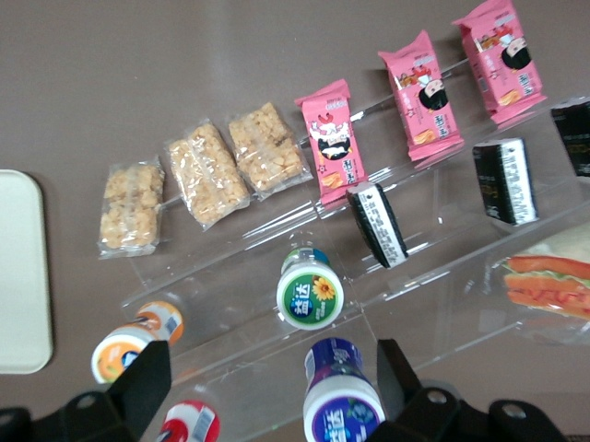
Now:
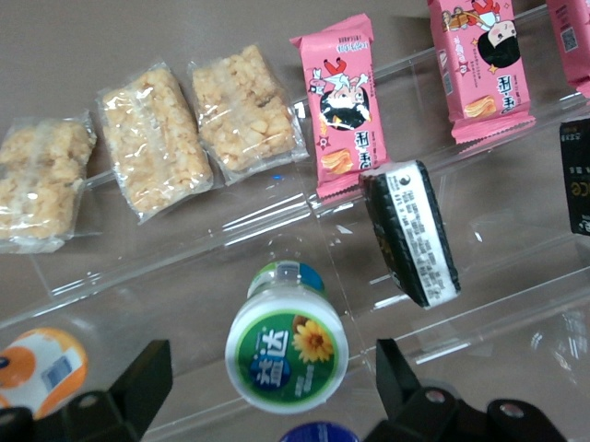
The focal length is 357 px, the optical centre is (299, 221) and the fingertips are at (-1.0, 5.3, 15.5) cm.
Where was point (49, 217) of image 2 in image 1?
[146, 232]
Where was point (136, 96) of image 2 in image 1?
[193, 144]
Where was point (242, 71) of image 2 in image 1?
[263, 122]
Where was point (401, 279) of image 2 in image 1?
[373, 253]
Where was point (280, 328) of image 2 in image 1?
[305, 282]
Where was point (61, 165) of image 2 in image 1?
[147, 196]
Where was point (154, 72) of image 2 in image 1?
[203, 127]
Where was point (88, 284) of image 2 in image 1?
[169, 274]
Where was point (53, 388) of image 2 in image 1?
[170, 333]
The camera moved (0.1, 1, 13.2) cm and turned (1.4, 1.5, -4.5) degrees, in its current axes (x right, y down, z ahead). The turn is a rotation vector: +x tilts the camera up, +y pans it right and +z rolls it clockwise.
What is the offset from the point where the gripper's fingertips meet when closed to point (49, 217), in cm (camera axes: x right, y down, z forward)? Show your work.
In image 1: (146, 232)
Lens distortion: small
With the camera's turn undone = (146, 232) rotated by (-1.4, -1.5, 4.5) degrees = (134, 228)
Parallax in x = 134 - 49 = 85 px
Pixels from centre = 134 - 299 = -165 px
Depth = (focal length × move right - pixels from centre × move ahead) / parallax = (357 × 0.1 - (-165) × 13.2) / 85 = (35.7 - (-2178)) / 85 = 2213.7 / 85 = 26.0 cm
Right of the camera ≈ -18.4 cm
Down from the camera ≈ -0.3 cm
Offset = (right, down, depth) - fingertips = (-18.4, -0.3, 26.0) - (-1.0, 5.3, 15.5) = (-17.4, -5.6, 10.5) cm
Between the fingers? no
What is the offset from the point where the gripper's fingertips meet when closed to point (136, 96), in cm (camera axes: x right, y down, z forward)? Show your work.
In image 1: (193, 144)
Lens distortion: small
With the camera's turn undone = (193, 144) rotated by (-1.4, -1.5, 4.5) degrees = (189, 144)
Parallax in x = 189 - 136 = 53 px
Pixels from centre = 189 - 299 = -110 px
Depth = (focal length × move right - pixels from centre × move ahead) / parallax = (357 × 0.1 - (-110) × 13.2) / 53 = (35.7 - (-1452)) / 53 = 1487.7 / 53 = 28.1 cm
Right of the camera ≈ -12.9 cm
Down from the camera ≈ -10.0 cm
Offset = (right, down, depth) - fingertips = (-12.9, -10.0, 28.1) - (-1.0, 5.3, 15.5) = (-11.9, -15.3, 12.6) cm
Between the fingers? no
